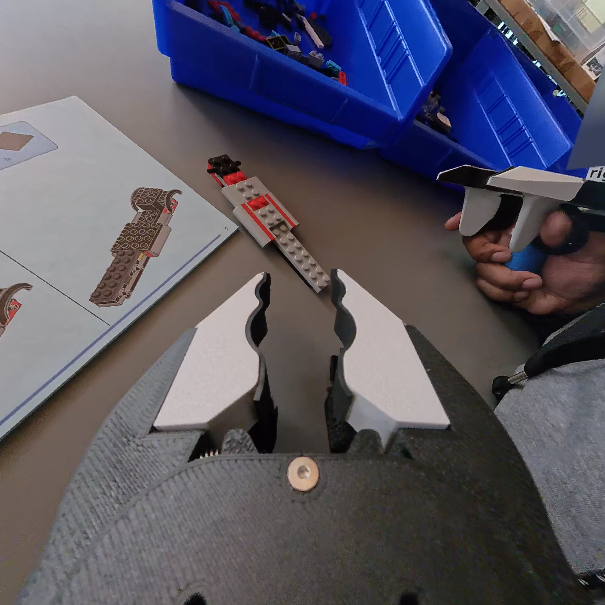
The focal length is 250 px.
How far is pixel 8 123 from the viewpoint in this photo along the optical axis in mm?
136

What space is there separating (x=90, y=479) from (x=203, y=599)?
0.112ft

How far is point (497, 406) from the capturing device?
218 mm

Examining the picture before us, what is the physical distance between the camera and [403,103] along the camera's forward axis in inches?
9.28

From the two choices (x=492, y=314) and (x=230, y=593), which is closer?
(x=230, y=593)

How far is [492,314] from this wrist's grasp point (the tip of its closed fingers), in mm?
250

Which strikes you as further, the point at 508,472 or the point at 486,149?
the point at 486,149

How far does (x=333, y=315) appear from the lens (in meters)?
0.185

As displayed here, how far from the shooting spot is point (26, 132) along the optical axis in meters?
0.139

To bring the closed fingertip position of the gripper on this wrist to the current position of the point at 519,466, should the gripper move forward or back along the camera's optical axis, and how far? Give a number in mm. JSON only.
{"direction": "back", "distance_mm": 98}

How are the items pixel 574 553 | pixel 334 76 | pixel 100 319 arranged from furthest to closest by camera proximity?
1. pixel 334 76
2. pixel 574 553
3. pixel 100 319

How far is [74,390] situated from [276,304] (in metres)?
0.107

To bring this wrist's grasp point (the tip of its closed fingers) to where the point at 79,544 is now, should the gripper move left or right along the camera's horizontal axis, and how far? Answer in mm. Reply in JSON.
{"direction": "left", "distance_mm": 39}

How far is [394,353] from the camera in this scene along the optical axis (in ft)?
0.271

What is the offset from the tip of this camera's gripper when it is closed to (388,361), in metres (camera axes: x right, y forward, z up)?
(0.027, -0.072, -0.035)

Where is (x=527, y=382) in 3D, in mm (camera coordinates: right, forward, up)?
(183, 206, -64)

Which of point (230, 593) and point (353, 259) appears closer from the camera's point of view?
point (230, 593)

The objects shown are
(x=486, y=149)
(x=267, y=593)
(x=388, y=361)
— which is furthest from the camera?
(x=486, y=149)

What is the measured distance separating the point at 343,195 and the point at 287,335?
0.157 meters

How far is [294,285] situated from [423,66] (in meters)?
0.225

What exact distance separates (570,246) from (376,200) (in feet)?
0.539

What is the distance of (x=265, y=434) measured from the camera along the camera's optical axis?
0.445 ft

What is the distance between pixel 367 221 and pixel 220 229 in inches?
5.61

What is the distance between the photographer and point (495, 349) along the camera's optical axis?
258 millimetres

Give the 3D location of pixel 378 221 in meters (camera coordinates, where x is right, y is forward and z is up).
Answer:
(0.076, 0.254, 0.081)

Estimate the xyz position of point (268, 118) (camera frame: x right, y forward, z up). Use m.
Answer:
(-0.032, 0.237, 0.172)

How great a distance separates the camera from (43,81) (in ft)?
0.508
